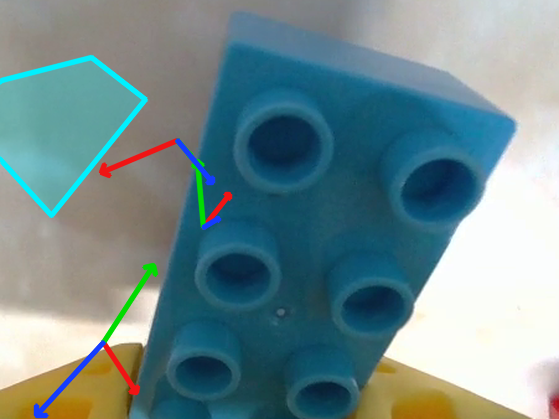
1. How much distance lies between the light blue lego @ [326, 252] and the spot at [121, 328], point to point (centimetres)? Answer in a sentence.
I'd say 5.9 cm.
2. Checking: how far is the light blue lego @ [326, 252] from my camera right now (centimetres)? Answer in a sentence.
It's roughly 6.2 cm from the lens.
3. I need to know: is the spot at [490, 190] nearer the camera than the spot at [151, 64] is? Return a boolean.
false
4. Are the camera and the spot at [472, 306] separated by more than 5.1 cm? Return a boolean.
true
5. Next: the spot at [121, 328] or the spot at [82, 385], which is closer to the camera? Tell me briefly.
The spot at [82, 385], I think.
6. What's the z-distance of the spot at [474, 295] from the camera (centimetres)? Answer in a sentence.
I'd estimate 11.0 cm.
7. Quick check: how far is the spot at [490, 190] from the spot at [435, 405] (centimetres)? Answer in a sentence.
They're about 4.3 cm apart.
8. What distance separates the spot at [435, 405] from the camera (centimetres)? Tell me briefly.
7.3 cm from the camera.
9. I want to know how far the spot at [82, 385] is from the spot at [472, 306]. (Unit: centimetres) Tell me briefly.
Roughly 8.2 cm in a straight line.
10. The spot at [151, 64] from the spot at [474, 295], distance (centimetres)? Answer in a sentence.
It's about 8.2 cm.
